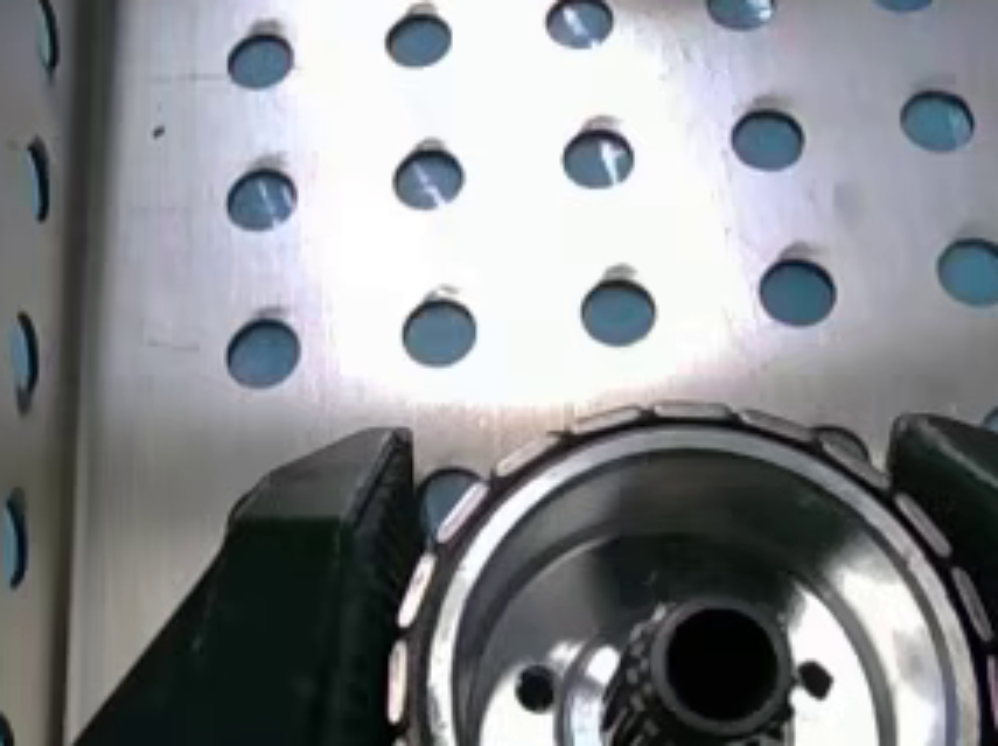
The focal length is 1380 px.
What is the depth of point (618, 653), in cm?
8.3
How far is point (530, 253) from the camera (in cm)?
12.5
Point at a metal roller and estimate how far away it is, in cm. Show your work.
Location: (702, 709)
Endpoints: (397, 723), (992, 723)
Apparent size = 992 - 397 = 595 px
Actual size ≈ 3.4 cm
Distance = focal length · actual size / apparent size = 1380 · 3.4 / 595 = 7.9 cm
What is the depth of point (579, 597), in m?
0.085
